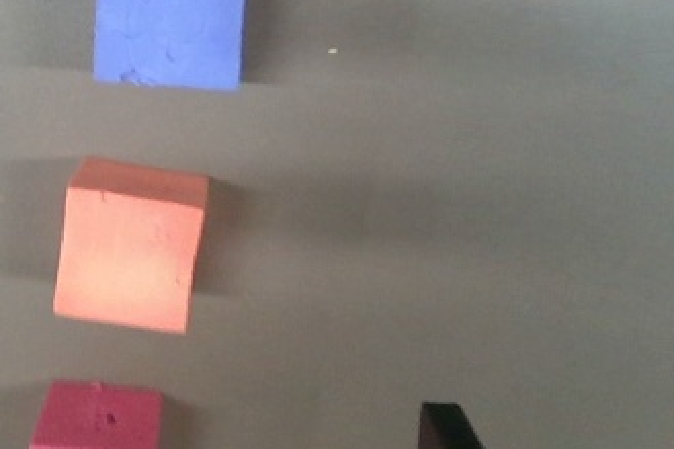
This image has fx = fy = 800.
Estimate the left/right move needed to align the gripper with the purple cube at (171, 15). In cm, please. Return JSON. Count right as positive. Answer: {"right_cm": -1.7}
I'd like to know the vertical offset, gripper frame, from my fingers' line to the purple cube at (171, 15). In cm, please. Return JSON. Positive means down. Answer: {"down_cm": -10.2}
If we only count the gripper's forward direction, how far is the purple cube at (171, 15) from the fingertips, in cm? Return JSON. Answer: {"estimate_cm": 17.9}
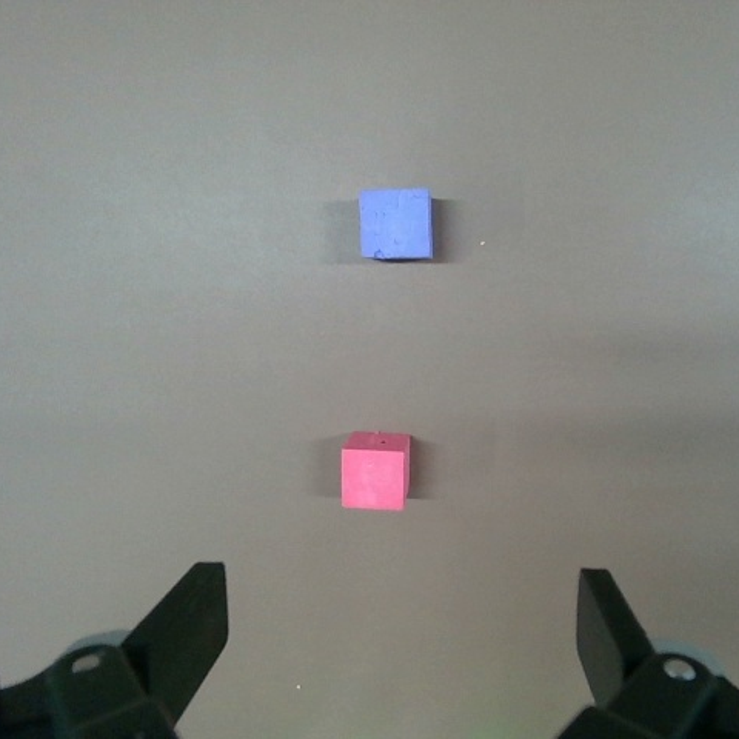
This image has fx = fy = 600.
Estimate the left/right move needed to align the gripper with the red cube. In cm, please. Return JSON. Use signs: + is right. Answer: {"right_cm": -5.1}
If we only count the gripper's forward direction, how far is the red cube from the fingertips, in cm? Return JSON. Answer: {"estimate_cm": 39.9}
